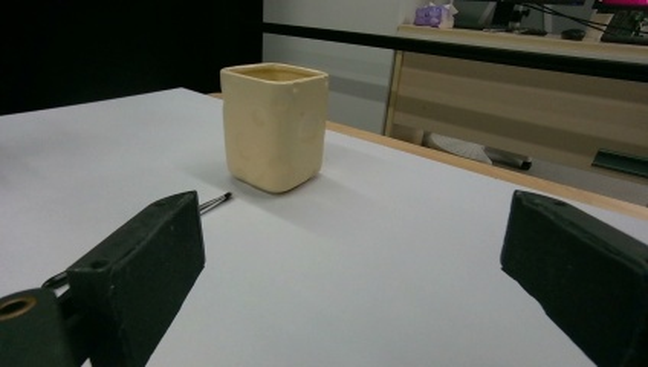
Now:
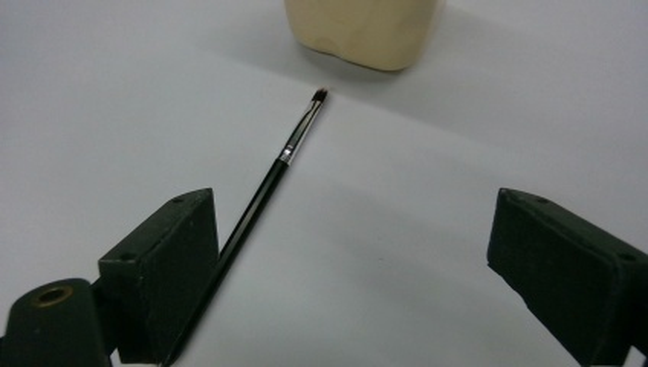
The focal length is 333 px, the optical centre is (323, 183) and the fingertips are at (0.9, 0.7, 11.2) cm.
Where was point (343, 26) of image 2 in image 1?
[247, 161]
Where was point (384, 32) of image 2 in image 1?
[265, 164]
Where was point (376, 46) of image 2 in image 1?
[263, 173]
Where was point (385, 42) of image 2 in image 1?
[268, 170]
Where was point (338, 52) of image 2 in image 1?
[247, 179]
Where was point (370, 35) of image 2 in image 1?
[260, 166]
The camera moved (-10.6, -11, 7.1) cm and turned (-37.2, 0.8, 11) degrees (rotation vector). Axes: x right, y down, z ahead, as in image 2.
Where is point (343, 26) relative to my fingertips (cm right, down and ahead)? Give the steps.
In image 1: (247, 161)
Lens distortion: small
Without the rotation = (247, 161) rotated by (37.2, -0.8, -11) degrees = (189, -81)
Parallax in x = 189 - 343 = -154 px
Pixels from centre = 189 - 323 = -134 px
Depth = (focal length * move right - pixels from centre * move ahead) / parallax = (333 * (-10.6) - (-134) * 7.1) / (-154) = (-3529.8 - (-951.4)) / (-154) = -2578.4 / (-154) = 16.7 cm
Right of the camera = (x - centre x) * depth / focal length = (343 - 323) * 16.7 / 333 = 1.0 cm
Down from the camera = (y - centre y) * depth / focal length = (26 - 183) * 16.7 / 333 = -7.9 cm
From the fingertips = (right, down, depth) - fingertips = (1.0, -7.9, 16.7) - (0.9, 0.7, 11.2) = (0.1, -8.6, 5.5) cm
Between the fingers? no
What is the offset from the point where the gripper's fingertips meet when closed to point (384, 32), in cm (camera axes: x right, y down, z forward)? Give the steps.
In image 1: (265, 164)
Lens distortion: small
Without the rotation = (265, 164) rotated by (37.2, -0.8, -11) degrees = (213, -81)
Parallax in x = 213 - 384 = -171 px
Pixels from centre = 213 - 323 = -110 px
Depth = (focal length * move right - pixels from centre * move ahead) / parallax = (333 * (-10.6) - (-110) * 7.1) / (-171) = (-3529.8 - (-781)) / (-171) = -2748.8 / (-171) = 16.1 cm
Right of the camera = (x - centre x) * depth / focal length = (384 - 323) * 16.1 / 333 = 2.9 cm
Down from the camera = (y - centre y) * depth / focal length = (32 - 183) * 16.1 / 333 = -7.3 cm
From the fingertips = (right, down, depth) - fingertips = (2.9, -7.3, 16.1) - (0.9, 0.7, 11.2) = (2.0, -8.0, 4.9) cm
Between the fingers? no
